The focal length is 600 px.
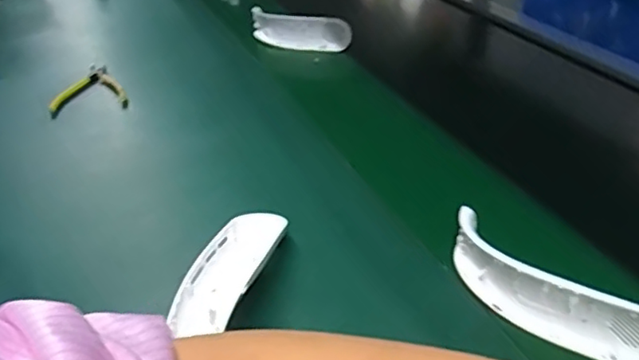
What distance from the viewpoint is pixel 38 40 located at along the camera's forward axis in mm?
1085

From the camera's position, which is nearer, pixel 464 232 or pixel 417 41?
pixel 464 232

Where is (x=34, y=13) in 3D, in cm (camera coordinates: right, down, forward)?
(-58.0, -33.8, 122.2)

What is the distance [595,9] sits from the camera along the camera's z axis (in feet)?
6.181

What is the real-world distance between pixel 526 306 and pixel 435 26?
167.2 centimetres

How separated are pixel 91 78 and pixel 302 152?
34.4cm

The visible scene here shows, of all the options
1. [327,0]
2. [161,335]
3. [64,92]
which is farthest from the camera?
[327,0]

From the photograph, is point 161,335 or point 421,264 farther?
point 421,264

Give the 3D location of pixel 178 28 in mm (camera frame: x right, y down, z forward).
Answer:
(-282, -304, 1202)

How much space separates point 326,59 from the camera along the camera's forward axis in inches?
37.89

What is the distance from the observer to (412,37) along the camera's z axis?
6.742 feet

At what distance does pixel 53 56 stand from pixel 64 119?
8.79 inches

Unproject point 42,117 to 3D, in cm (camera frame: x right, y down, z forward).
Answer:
(-37.5, -8.5, 81.3)

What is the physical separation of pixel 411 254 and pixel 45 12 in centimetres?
88.5

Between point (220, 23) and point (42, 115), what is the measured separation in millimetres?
581

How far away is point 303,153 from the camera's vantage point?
3.270 ft

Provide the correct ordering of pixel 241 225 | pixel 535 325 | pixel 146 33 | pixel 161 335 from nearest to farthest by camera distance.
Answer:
1. pixel 161 335
2. pixel 535 325
3. pixel 241 225
4. pixel 146 33

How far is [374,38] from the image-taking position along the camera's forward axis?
204.8 centimetres

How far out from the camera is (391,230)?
3.614 ft

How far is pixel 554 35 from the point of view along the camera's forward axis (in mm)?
1716

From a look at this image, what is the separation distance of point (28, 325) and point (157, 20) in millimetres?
1074

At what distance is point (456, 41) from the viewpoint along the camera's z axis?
195.4cm

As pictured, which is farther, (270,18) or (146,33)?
(146,33)
